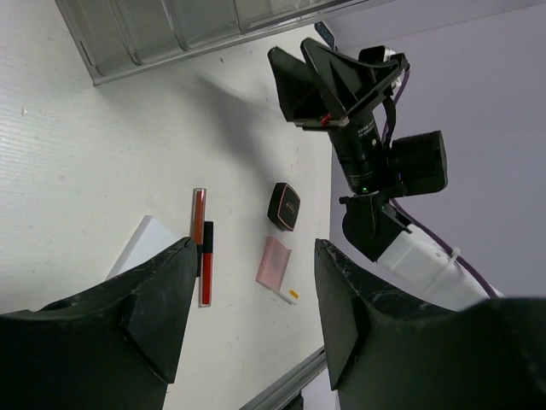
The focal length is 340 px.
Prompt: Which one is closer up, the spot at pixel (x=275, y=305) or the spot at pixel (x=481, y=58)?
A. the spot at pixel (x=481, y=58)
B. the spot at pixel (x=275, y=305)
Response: B.

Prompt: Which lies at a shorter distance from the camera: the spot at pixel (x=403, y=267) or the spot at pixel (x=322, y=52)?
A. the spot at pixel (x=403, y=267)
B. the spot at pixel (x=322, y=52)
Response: B.

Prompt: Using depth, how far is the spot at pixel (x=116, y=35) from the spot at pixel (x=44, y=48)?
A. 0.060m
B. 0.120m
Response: A.

